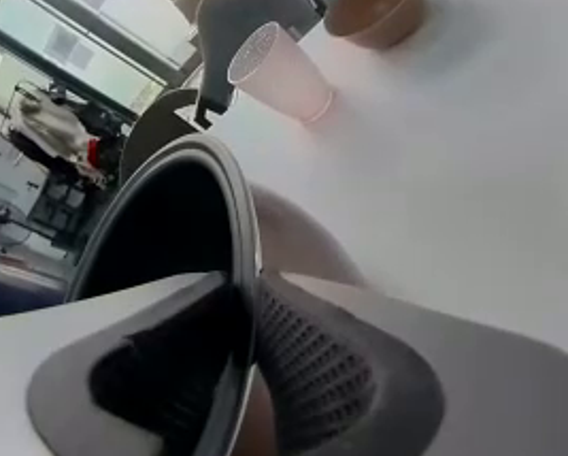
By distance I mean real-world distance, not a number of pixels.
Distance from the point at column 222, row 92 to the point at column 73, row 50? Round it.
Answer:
11 feet
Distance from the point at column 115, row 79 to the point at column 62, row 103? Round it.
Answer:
2 feet
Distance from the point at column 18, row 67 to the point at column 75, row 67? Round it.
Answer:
3 feet
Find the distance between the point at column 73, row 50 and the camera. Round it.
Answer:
9 feet
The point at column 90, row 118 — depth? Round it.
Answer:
10 feet
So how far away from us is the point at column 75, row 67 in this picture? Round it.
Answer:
10 feet
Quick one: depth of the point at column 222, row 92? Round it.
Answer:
3 feet
